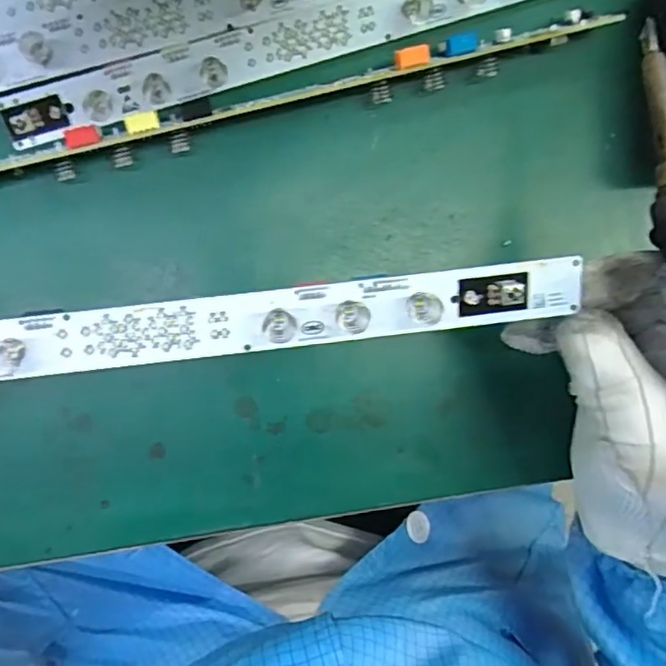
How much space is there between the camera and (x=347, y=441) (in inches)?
10.98

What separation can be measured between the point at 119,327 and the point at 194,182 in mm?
89

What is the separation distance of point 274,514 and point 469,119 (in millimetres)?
204

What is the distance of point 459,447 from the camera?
29.0 centimetres

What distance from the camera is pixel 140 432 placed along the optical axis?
0.861 ft

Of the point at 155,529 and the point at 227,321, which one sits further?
the point at 155,529

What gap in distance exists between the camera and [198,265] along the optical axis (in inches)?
10.35

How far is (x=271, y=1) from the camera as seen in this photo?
258 millimetres

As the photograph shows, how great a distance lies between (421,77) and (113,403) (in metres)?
0.202

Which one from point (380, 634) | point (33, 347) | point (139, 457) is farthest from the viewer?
point (139, 457)

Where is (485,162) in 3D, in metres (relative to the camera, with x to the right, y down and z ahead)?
(0.071, -0.080, 0.289)

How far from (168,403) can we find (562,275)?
171mm

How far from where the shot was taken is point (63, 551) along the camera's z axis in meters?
0.257

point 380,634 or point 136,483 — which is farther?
point 136,483

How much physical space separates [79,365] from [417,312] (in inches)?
4.69

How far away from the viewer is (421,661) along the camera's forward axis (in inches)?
9.37

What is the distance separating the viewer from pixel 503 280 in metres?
0.216

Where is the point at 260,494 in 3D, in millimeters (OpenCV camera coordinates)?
(-34, 75, 271)

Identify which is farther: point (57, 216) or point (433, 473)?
point (433, 473)

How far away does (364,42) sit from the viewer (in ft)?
0.882

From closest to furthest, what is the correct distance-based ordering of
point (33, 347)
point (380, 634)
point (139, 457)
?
point (33, 347), point (380, 634), point (139, 457)

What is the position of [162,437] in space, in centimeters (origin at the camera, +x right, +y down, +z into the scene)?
(-7.8, 4.8, 26.4)

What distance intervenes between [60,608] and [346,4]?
381 millimetres
